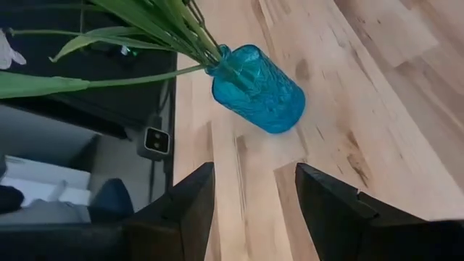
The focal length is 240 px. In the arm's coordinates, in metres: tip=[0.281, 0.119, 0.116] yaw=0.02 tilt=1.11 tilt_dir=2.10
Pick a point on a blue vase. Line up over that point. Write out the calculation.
Blue vase: pixel (255, 90)
Where the gripper would land: (358, 210)
Error right in the image ≈ -0.037 m
Error up in the image ≈ 0.099 m
Image right, in the arm's axes = (cos(yaw), sin(yaw)) = (cos(0.02), sin(0.02)) = (1.000, 0.020)
Image up, in the arm's axes = (-sin(yaw), cos(yaw)) = (-0.020, 1.000)
Move = error right × image right + error up × image up = -0.037 × (1.000, 0.020) + 0.099 × (-0.020, 1.000) = (-0.039, 0.098) m
Target = tip + move = (0.281, 0.119) + (-0.039, 0.098) = (0.242, 0.217) m
Distance to move = √((-0.039)² + 0.098²) = 0.105 m
Lined up before the move (within 0.02 m)? 0.105 ≥ 0.02, so no
